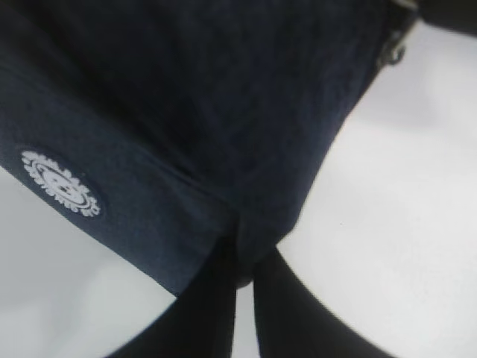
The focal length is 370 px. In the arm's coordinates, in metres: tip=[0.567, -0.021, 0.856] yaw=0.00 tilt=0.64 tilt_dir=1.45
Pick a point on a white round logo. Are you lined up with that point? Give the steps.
White round logo: at (61, 184)
Going straight down, the gripper lands at: (228, 271)
Offset right in the picture ≈ -0.070 m
Offset up in the picture ≈ 0.033 m
Picture right, in the arm's axes = (cos(yaw), sin(yaw)) = (cos(0.00), sin(0.00)) = (1.000, 0.000)
Picture up, in the arm's axes = (-sin(yaw), cos(yaw)) = (0.000, 1.000)
Move = offset right × picture right + offset up × picture up = -0.070 × (1.000, 0.000) + 0.033 × (0.000, 1.000) = (-0.070, 0.033) m
Goal = tip + move = (0.567, -0.021) + (-0.070, 0.033) = (0.497, 0.012) m
Length of the move = √((-0.070)² + 0.033²) = 0.077 m
Lined up (within 0.02 m)? 0.077 ≥ 0.02, so no
